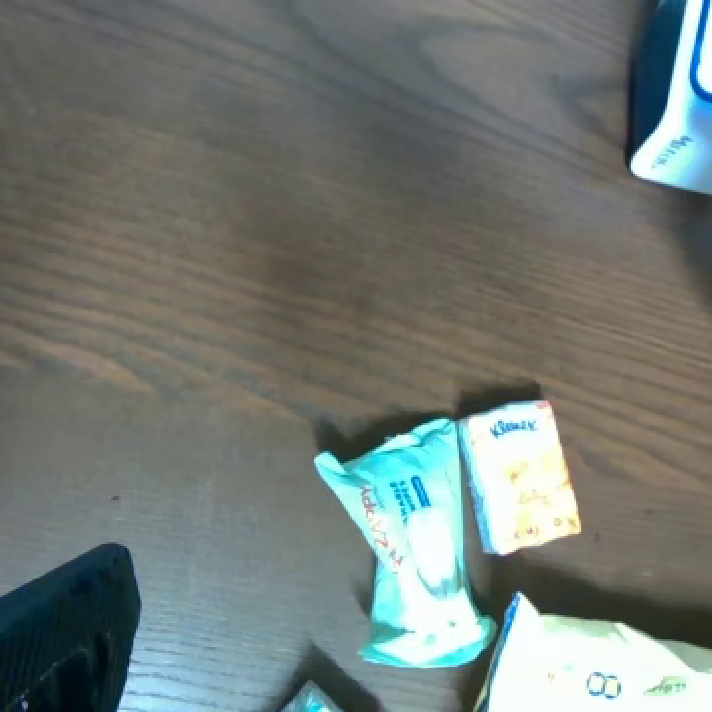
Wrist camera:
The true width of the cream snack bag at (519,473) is 2.1 inches.
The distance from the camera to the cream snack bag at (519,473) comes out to 13.2 inches.
